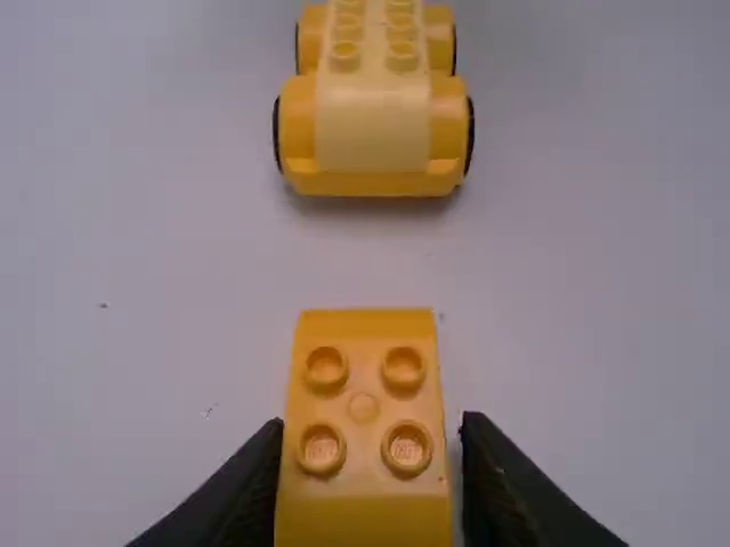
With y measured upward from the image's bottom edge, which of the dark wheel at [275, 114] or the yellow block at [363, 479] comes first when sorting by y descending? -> the dark wheel
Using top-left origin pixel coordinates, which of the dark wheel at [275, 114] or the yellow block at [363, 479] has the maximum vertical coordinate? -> the yellow block
